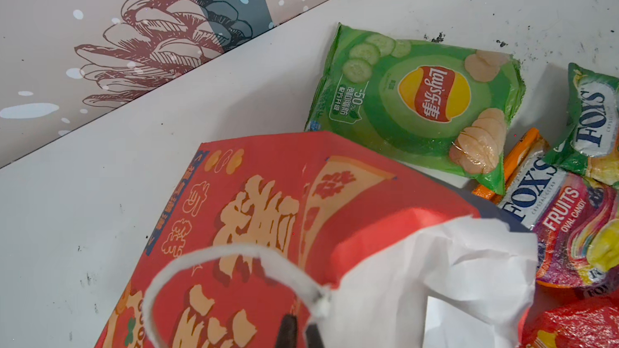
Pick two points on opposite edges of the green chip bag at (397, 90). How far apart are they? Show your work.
Physical size ≈ 21.2 cm
Edges: (324, 67), (509, 125)
Size in pixels = √((509 - 324)² + (125 - 67)²) = 194 px
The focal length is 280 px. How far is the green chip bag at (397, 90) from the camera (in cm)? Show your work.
Distance from the camera = focal length × physical size / size in pixels = 280 × 21.2 / 194 = 30.6 cm
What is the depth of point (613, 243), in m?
0.25
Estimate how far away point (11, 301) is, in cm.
36.3
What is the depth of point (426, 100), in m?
0.31
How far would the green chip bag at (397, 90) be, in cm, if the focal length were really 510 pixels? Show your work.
Distance from the camera = focal length × physical size / size in pixels = 510 × 21.2 / 194 = 55.7 cm
